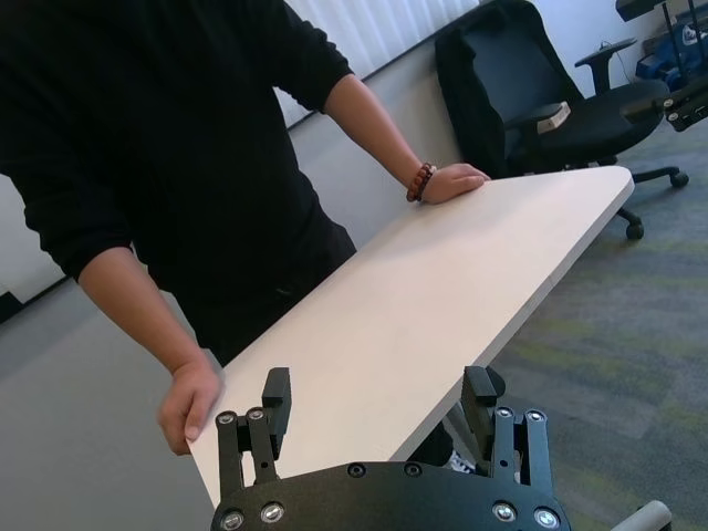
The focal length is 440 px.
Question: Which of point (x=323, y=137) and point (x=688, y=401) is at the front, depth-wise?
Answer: point (x=688, y=401)

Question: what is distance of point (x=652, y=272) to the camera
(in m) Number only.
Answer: 1.47

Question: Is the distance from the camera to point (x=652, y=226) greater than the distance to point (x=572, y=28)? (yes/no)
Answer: No

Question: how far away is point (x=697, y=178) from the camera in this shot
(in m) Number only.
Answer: 1.75

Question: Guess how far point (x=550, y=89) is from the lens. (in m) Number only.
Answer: 1.90

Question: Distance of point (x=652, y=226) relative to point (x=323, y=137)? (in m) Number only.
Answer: 1.31

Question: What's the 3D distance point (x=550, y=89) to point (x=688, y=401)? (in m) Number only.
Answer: 1.40

